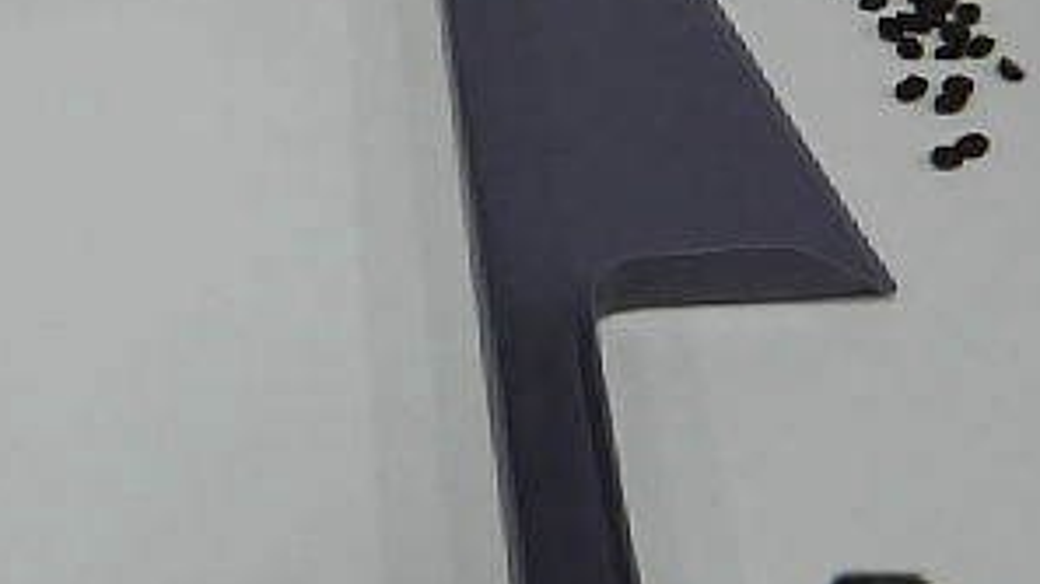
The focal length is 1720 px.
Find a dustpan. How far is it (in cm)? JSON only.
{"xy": [646, 127], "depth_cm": 49.3}
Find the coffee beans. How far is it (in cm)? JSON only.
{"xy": [929, 26], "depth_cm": 51.9}
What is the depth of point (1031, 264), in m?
0.458
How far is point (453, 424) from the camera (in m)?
0.432
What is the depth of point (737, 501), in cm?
41.4
